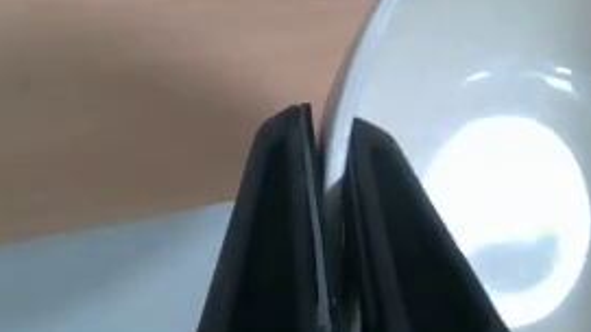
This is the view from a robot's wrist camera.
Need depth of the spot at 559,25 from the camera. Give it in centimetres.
15.9 centimetres
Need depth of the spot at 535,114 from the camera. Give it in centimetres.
17.0 centimetres
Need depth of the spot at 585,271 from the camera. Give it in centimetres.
17.9 centimetres
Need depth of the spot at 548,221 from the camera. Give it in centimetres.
17.6 centimetres
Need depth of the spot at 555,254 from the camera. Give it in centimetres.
17.8 centimetres
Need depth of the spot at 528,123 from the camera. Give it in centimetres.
17.0 centimetres
